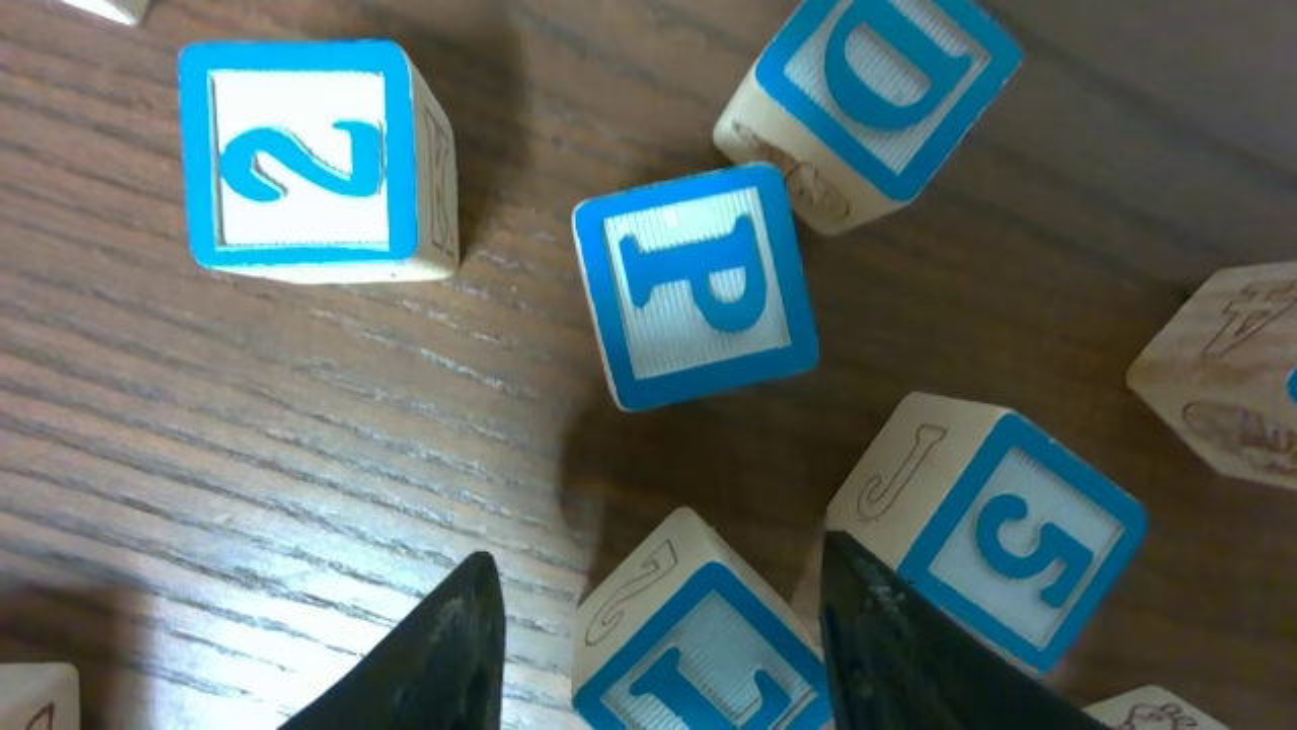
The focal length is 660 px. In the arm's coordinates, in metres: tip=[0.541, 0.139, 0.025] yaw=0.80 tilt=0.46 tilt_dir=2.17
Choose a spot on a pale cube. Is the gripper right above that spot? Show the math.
Pale cube: at (696, 658)
Where the gripper would land: (640, 602)
Offset right in the picture ≈ 0.007 m
Offset up in the picture ≈ -0.007 m
Picture right, in the arm's axes = (cos(yaw), sin(yaw)) = (cos(0.80), sin(0.80)) = (0.697, 0.717)
Picture up, in the arm's axes = (-sin(yaw), cos(yaw)) = (-0.717, 0.697)
Move = offset right · picture right + offset up · picture up = 0.007 · (0.697, 0.717) + (-0.007) · (-0.717, 0.697) = (0.010, 0.000) m
New position = tip + move = (0.541, 0.139) + (0.010, 0.000) = (0.551, 0.139) m
Distance to move = √(0.010² + 0.000²) = 0.010 m
Lined up (within 0.02 m)? 0.010 < 0.02, so yes
